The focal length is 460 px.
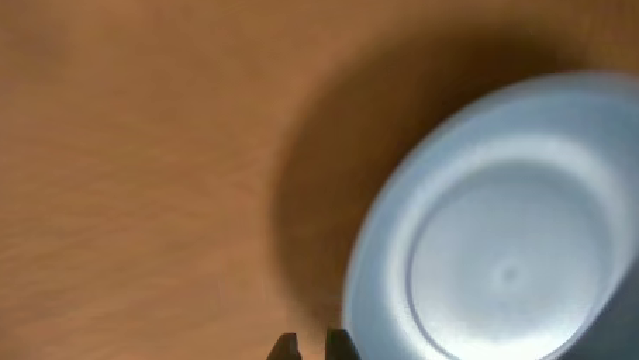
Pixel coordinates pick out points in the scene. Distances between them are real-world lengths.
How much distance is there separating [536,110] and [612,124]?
3.9cm

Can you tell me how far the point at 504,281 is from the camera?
257mm

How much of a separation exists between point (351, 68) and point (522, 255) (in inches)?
5.51

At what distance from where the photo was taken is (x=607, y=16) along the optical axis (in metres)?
0.248

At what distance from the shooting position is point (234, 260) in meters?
0.242

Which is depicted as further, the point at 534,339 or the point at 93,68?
the point at 534,339

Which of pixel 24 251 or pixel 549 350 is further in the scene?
pixel 549 350

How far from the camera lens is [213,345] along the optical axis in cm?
24.6

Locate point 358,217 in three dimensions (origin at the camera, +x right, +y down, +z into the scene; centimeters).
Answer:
(2.0, 2.0, 24.6)

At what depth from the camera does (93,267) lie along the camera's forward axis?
0.234 m

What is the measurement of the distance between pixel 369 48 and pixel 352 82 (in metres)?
0.019

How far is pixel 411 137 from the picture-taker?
0.800 ft

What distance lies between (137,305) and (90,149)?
0.281 ft

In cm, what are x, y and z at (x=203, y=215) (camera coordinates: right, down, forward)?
(-6.1, 1.9, 23.7)

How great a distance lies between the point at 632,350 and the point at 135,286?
0.270 meters

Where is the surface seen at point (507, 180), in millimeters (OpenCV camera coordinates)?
(101, 1, 250)

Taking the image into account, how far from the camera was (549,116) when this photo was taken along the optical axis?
0.790 ft

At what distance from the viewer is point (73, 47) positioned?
0.220 meters

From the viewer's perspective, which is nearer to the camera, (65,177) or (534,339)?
(65,177)

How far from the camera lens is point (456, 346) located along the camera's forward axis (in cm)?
25.7

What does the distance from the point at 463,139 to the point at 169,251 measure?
0.164 m
